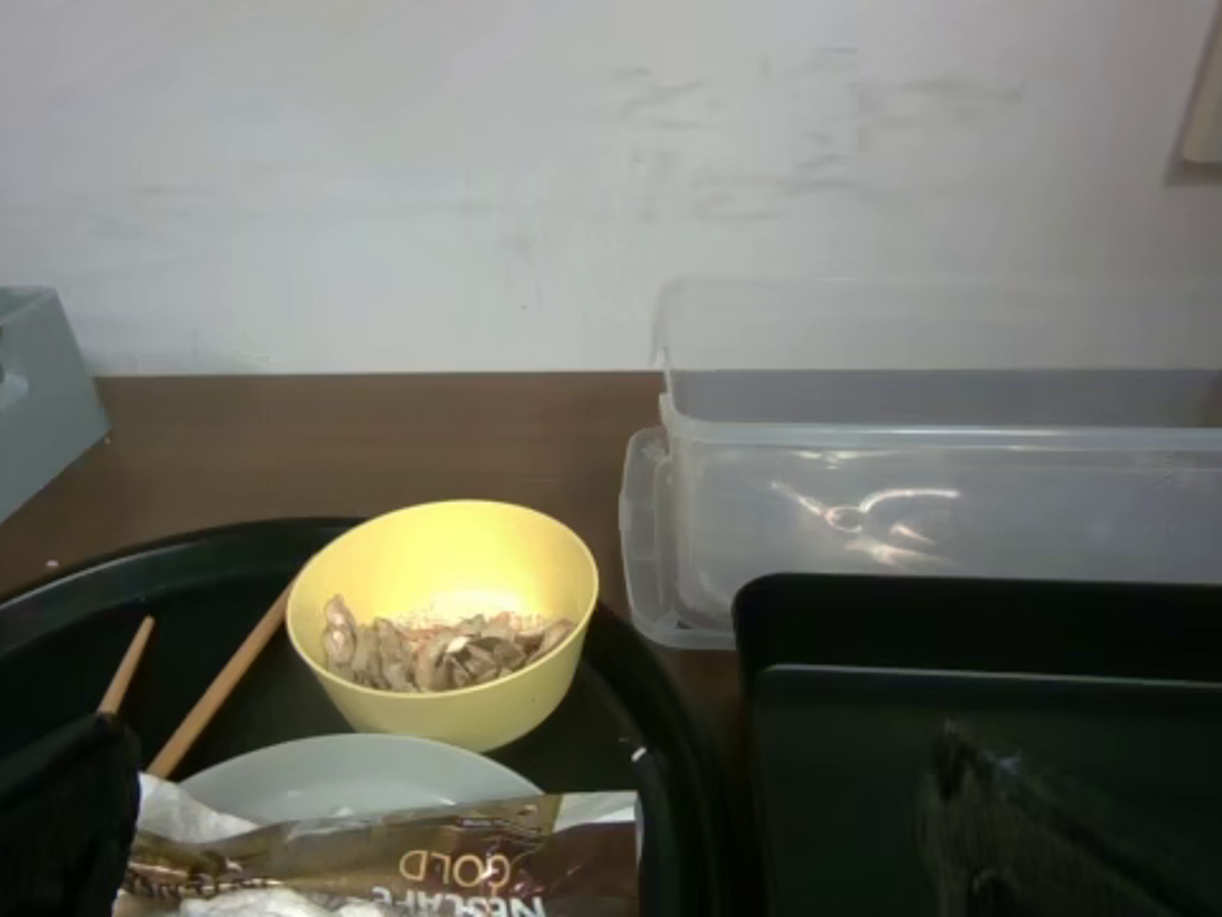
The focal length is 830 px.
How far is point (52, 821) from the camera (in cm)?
7.9
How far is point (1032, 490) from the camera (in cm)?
30.3
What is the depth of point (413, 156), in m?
0.568
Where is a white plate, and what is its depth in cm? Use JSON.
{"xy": [332, 775], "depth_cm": 28.6}
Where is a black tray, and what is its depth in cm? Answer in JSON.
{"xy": [8, 673], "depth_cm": 36.5}
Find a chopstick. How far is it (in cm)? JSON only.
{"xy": [202, 714], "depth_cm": 32.6}
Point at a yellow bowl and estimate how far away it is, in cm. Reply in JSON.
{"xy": [462, 559], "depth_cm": 36.7}
